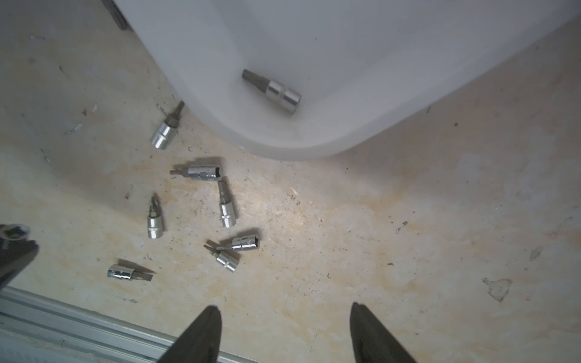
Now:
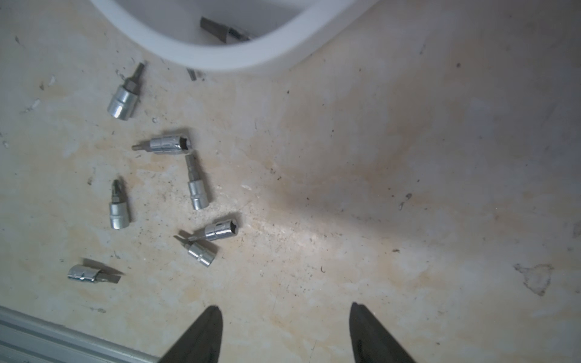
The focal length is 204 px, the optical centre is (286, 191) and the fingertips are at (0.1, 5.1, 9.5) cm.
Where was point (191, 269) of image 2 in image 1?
[215, 271]
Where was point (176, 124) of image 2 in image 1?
[210, 153]
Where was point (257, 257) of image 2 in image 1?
[274, 264]
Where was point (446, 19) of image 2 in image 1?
[449, 88]
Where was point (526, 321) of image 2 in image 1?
[486, 319]
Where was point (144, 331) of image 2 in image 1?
[171, 318]
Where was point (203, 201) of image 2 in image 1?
[232, 220]
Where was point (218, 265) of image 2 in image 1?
[240, 269]
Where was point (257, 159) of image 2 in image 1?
[280, 187]
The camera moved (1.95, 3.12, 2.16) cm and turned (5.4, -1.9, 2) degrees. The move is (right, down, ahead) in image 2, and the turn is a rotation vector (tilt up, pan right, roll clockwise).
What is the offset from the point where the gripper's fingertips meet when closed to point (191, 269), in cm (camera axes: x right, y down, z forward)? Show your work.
Match in image 1: (215, 271)
Lens distortion: small
Corrected for the turn = (215, 271) rotated by (-5.4, 1.9, -2) degrees = (223, 296)
Parallax in x = 223 - 191 = 32 px
Pixels from centre = 223 - 286 = -63 px
Depth = (focal length · move right - pixels from centre · move ahead) / parallax = (204 · 1.95 - (-63) · 2.16) / 32 = (397.8 - (-136.08)) / 32 = 533.88 / 32 = 16.7 cm
Right of the camera ≈ -7.8 cm
Down from the camera ≈ 5.9 cm
From the fingertips = (right, down, depth) - fingertips = (-7.8, 5.9, 16.7) - (0.1, 5.1, 9.5) = (-7.9, 0.8, 7.2) cm
Between the fingers? no
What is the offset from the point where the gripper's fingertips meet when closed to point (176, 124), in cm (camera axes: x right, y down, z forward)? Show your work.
Match in image 1: (210, 153)
Lens distortion: small
Corrected for the turn = (210, 153) rotated by (-5.4, 1.9, -2) degrees = (218, 175)
Parallax in y = 175 - 124 = 51 px
Pixels from centre = 175 - 191 = -16 px
Depth = (focal length · move down - pixels from centre · move ahead) / parallax = (204 · 3.12 - (-16) · 2.16) / 51 = (636.48 - (-34.56)) / 51 = 671.04 / 51 = 13.2 cm
Right of the camera ≈ -7.1 cm
Down from the camera ≈ -4.1 cm
From the fingertips = (right, down, depth) - fingertips = (-7.1, -4.1, 13.2) - (0.1, 5.1, 9.5) = (-7.2, -9.2, 3.7) cm
Between the fingers? no
